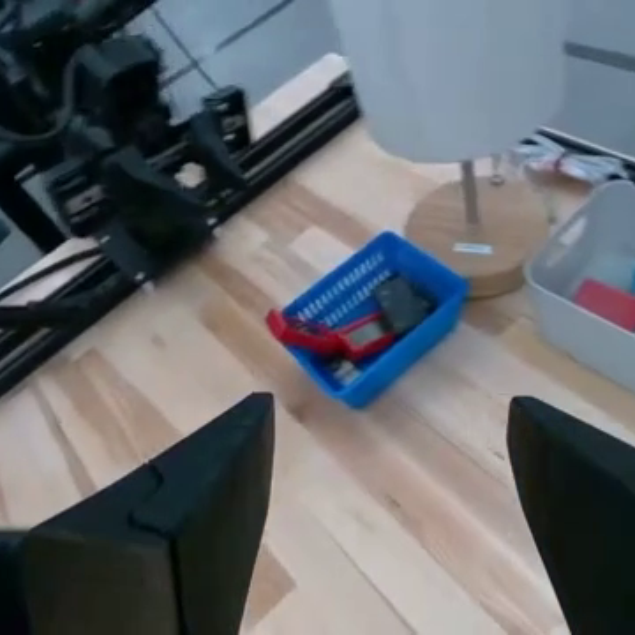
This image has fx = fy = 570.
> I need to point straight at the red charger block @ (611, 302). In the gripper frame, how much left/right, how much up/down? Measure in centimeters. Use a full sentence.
The sideways and vertical offset from the gripper's axis to the red charger block @ (611, 302) is 21.4 cm to the right and 9.7 cm down.
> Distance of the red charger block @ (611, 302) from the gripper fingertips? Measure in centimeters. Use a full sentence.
The red charger block @ (611, 302) sits 42.5 cm from the gripper's fingertips.
